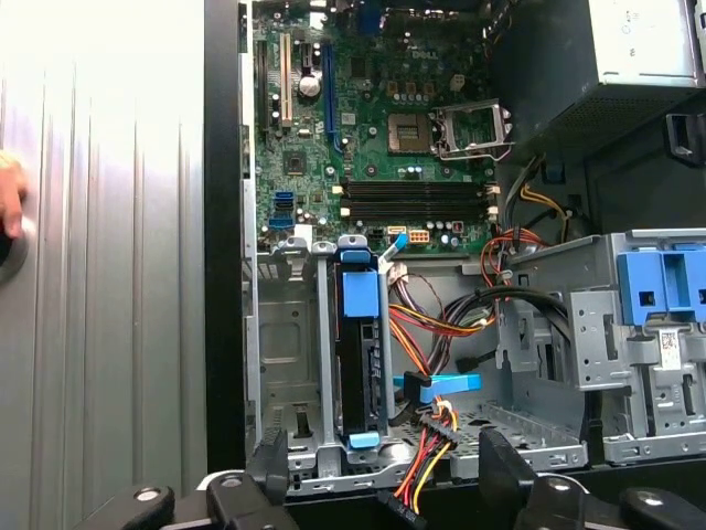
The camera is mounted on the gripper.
Operator: What's the camera depth reading for the disk seen at (359, 370)?
Robot: 25.4 centimetres
Operator: What depth does the camera see the surface at (532, 264) at?
Robot: 37.3 centimetres
Operator: From where the camera stands, is the surface at (515, 465) or the surface at (275, 199) closer?
Robot: the surface at (515, 465)
